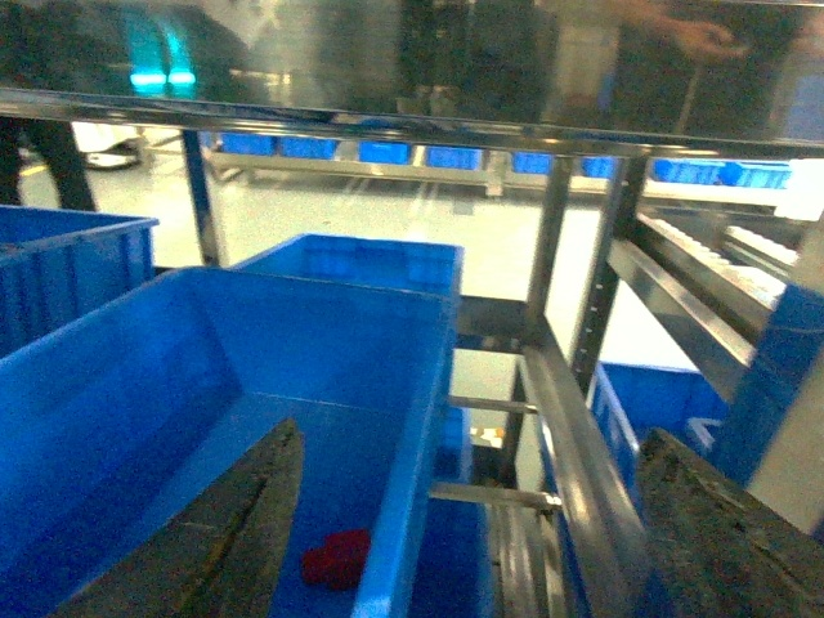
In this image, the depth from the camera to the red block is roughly 0.399 metres.
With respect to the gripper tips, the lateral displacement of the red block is 0.074 metres left.
